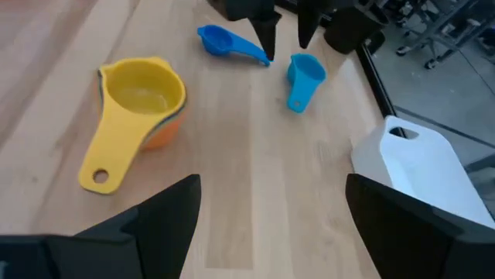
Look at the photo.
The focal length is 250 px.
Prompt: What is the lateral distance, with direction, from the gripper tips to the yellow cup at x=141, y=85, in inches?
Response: Left by 4.8 inches.

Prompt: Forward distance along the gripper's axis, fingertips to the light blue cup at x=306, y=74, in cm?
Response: 33.4 centimetres.

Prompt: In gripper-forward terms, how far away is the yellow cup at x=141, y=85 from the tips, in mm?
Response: 163 millimetres.

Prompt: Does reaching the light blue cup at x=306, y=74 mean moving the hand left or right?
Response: Right.

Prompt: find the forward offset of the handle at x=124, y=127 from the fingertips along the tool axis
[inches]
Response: 3.8 inches.

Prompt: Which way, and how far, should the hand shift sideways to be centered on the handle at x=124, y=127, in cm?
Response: Left by 11.1 centimetres.

